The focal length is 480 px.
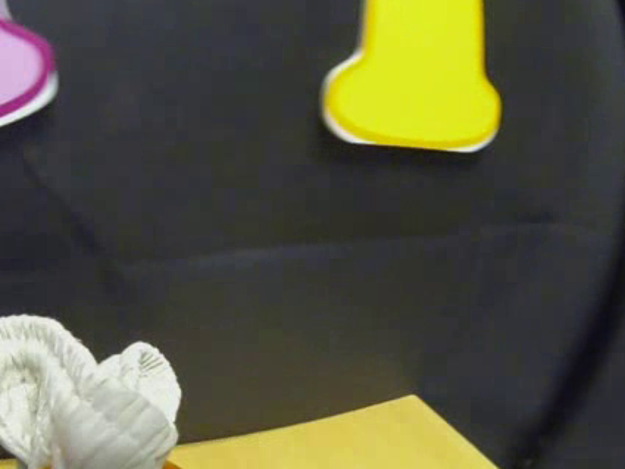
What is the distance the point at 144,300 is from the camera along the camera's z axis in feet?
1.170

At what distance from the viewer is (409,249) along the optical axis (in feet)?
1.545

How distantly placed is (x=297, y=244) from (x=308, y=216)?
2.9cm

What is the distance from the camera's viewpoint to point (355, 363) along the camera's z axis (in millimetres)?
545

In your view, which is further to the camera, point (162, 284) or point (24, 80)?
point (162, 284)

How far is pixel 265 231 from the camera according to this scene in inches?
14.86

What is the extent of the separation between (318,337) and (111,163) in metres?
0.295

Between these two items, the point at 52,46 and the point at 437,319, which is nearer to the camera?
the point at 52,46

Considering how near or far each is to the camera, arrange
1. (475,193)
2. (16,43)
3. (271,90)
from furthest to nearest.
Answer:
1. (475,193)
2. (271,90)
3. (16,43)

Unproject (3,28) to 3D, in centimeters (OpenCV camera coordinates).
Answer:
(-16.8, -14.8, 21.4)

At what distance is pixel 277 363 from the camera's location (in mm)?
478

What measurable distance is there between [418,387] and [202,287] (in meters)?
0.420

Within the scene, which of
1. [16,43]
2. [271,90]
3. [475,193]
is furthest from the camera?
[475,193]

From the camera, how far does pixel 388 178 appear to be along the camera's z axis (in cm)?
41.4

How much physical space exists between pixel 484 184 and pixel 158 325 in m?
0.368

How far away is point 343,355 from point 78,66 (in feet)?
1.387

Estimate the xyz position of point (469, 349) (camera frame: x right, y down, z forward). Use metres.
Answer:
(0.243, 0.173, 0.649)

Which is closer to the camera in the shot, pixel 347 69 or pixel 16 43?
pixel 16 43

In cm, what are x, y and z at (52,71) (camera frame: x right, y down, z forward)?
(-14.9, -11.9, 24.2)

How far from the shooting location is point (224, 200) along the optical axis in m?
0.346

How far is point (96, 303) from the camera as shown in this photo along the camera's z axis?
0.335 meters

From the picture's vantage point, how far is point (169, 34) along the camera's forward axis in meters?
0.269

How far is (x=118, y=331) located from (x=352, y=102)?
28.4cm
